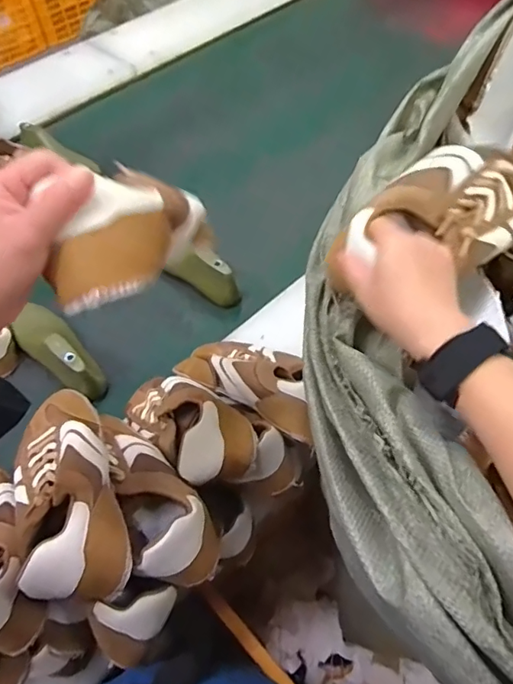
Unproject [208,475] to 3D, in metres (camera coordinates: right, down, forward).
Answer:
(-0.050, 0.137, 0.513)

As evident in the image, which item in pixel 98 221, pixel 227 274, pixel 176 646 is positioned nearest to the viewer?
pixel 98 221

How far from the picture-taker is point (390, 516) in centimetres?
34.0

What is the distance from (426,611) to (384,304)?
202 mm

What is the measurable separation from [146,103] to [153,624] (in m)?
1.257

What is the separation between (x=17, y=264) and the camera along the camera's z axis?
0.291m

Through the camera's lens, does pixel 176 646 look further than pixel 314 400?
Yes

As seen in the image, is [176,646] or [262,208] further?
[262,208]

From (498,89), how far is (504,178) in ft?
0.348

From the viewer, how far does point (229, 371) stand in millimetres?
626

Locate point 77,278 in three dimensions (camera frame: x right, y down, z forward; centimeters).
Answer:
(-10.5, -3.7, 29.3)

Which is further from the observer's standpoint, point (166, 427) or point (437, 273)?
point (166, 427)

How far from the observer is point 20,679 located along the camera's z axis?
0.484m

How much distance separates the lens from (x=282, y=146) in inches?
54.75

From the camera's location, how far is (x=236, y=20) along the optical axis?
1644 mm

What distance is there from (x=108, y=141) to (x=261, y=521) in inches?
42.83

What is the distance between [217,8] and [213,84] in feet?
1.664

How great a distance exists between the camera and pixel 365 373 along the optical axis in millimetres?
373

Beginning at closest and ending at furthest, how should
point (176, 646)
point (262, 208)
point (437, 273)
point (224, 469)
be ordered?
1. point (437, 273)
2. point (224, 469)
3. point (176, 646)
4. point (262, 208)

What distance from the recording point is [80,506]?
0.410m

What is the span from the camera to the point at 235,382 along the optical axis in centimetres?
61.9

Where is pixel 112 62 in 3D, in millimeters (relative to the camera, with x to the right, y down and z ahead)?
(-395, -767, 1378)

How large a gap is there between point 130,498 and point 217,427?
11.0cm
